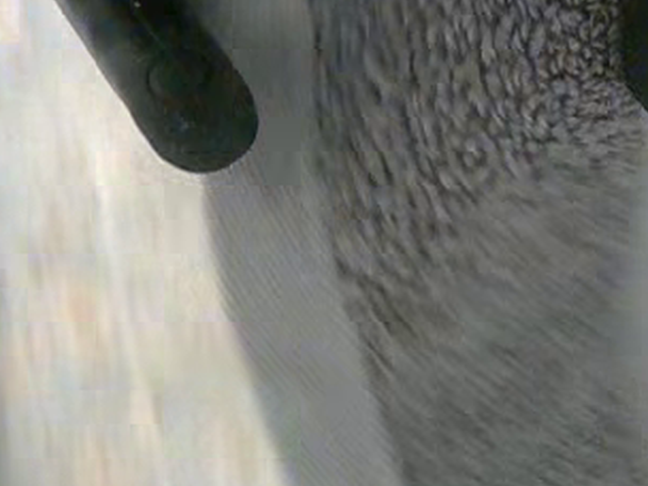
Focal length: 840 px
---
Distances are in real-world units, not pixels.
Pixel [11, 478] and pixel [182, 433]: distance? I'd say 11.2cm.
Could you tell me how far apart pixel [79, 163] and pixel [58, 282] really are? Roughly 8.9cm.
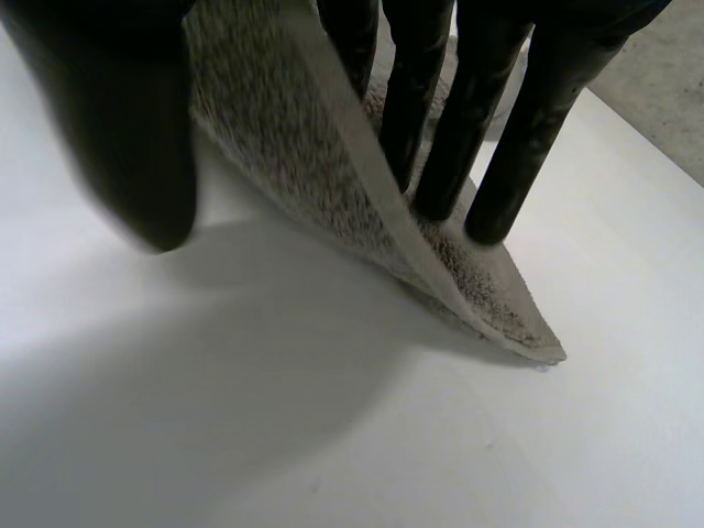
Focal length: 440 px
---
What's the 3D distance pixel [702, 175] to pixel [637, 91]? Around 12.9cm.
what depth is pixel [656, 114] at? 53.0cm, roughly.
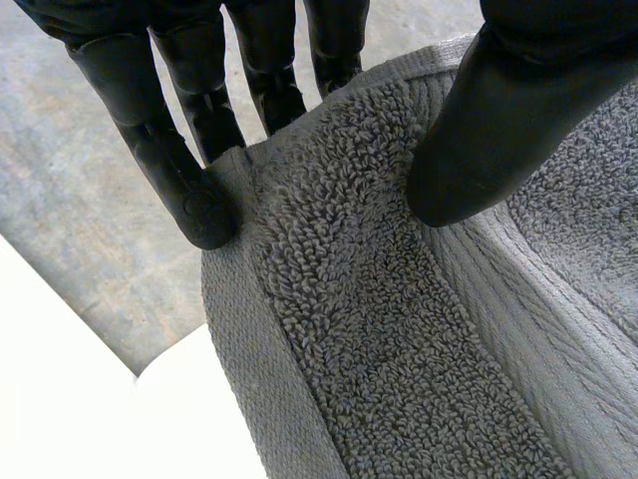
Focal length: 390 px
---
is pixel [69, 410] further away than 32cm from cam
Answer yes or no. yes
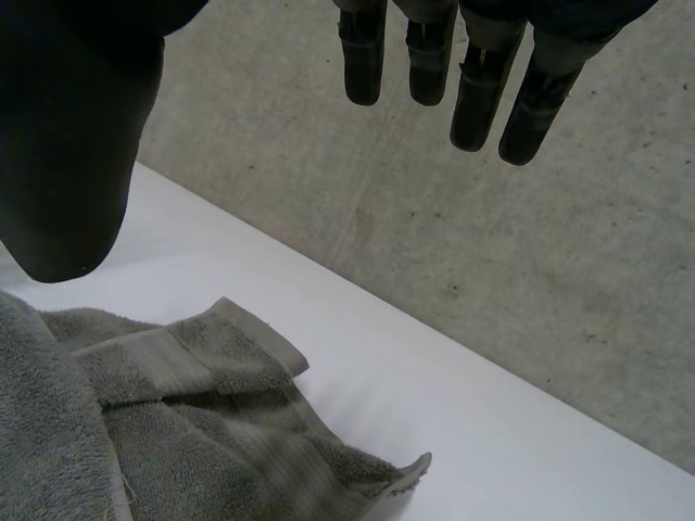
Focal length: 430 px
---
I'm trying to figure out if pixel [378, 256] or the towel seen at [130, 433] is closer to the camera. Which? I'd say the towel seen at [130, 433].
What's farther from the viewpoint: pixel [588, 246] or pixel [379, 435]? Pixel [588, 246] is farther.
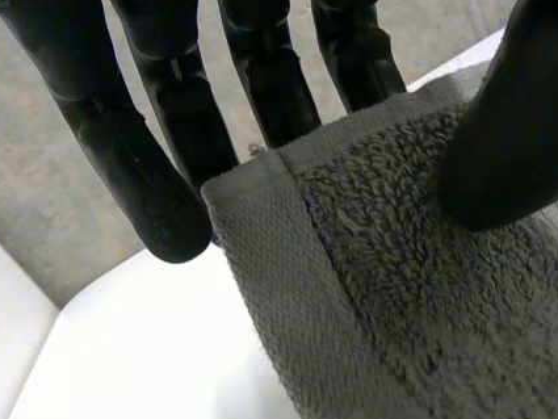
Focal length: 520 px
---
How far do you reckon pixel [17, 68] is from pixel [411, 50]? About 39.9cm.
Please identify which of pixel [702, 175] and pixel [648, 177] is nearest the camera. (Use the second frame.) Pixel [648, 177] is nearer the lens.
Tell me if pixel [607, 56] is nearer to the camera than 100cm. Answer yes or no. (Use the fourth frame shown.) yes
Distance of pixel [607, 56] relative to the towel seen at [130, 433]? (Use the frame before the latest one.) 66.7cm
